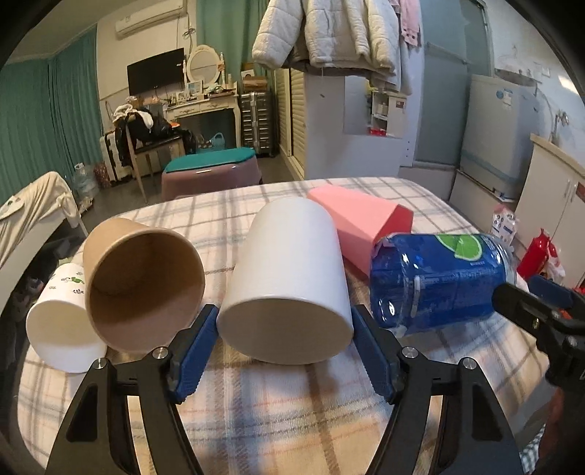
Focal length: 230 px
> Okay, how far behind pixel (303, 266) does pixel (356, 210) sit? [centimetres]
About 6.4 centimeters.
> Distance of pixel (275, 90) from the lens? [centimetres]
About 189.9 centimeters.
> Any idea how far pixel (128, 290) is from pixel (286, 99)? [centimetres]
About 192.2 centimeters.
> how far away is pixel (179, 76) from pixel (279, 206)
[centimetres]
About 272.7 centimeters.
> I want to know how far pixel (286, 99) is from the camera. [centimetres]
About 157.9 centimeters.
